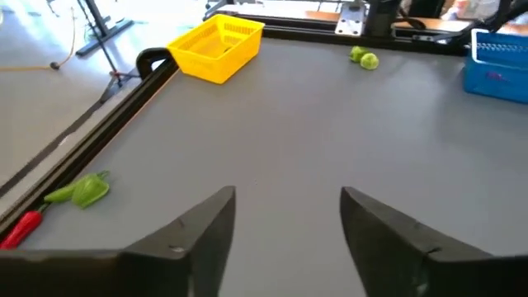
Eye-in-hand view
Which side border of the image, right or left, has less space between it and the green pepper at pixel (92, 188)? left
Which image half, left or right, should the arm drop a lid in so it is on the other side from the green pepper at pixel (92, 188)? right
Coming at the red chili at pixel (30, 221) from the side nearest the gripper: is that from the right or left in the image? right
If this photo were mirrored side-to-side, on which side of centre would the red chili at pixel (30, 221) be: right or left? right
